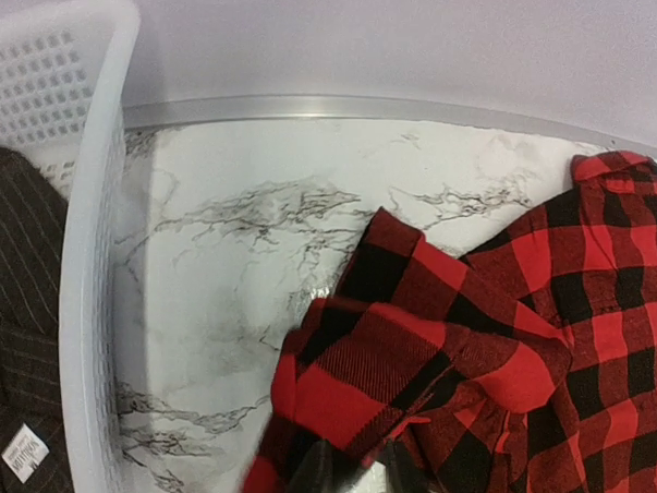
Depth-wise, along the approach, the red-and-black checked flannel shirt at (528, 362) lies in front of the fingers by 8.3 cm.
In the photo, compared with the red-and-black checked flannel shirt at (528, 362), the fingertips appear lower.
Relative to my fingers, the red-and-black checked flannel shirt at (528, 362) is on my right.
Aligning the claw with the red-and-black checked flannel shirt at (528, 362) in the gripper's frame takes 9.5 cm right and 3.8 cm down.
